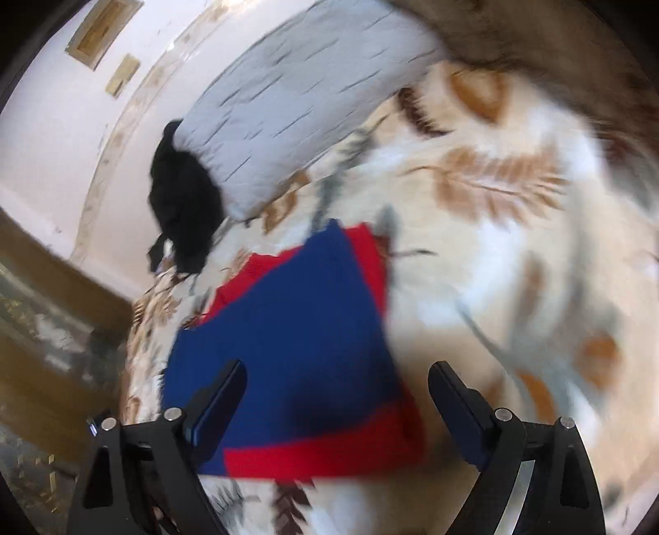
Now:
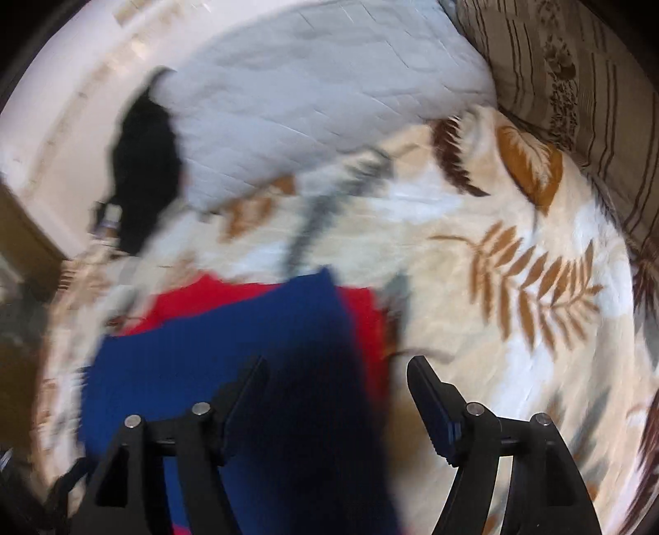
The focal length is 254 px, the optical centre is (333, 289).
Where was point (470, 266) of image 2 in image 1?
[438, 184]
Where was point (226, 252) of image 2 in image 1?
[269, 239]
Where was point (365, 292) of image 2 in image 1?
[362, 226]
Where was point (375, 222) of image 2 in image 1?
[366, 181]
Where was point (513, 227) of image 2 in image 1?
[474, 146]
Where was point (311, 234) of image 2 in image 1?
[326, 206]
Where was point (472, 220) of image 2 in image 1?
[436, 151]
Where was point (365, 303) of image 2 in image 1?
[363, 233]
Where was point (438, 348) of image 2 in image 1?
[422, 247]
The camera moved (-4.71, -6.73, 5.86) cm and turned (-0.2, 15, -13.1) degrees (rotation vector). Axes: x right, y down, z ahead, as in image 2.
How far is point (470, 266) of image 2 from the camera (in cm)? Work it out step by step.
In image 1: (438, 184)
Lens distortion: too large to triangulate
Depth by eye ≈ 18.6 cm
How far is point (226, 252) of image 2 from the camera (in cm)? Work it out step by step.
In image 1: (269, 239)
Lens distortion: too large to triangulate
Depth by eye ≈ 30.7 cm
